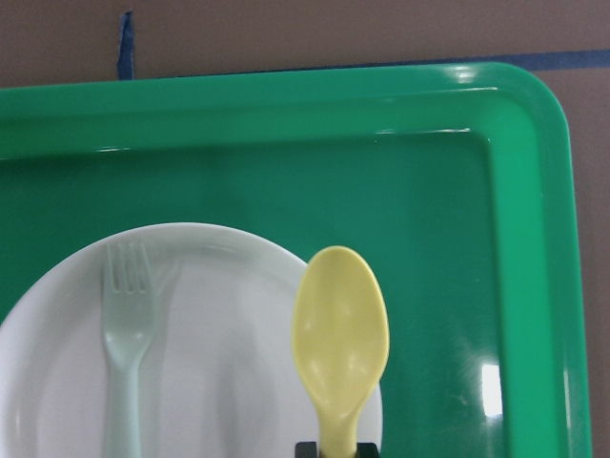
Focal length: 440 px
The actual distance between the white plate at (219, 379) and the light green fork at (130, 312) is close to 5.4 cm.
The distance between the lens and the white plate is 21.9 cm.
